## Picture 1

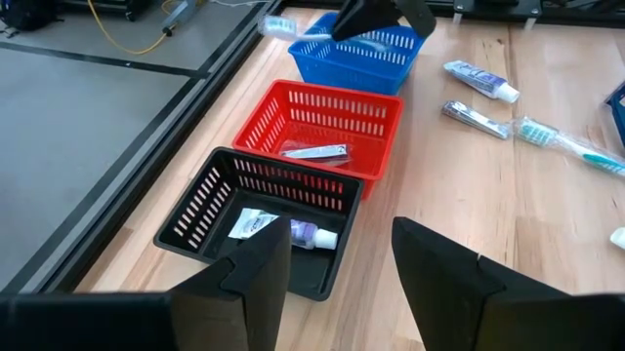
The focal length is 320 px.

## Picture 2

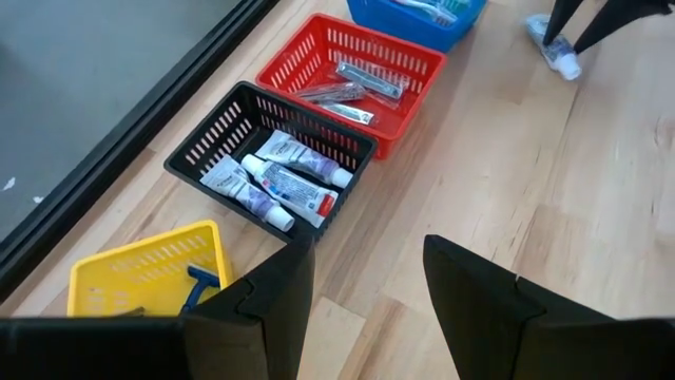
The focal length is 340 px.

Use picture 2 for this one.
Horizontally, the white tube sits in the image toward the left.
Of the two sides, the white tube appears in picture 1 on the right.
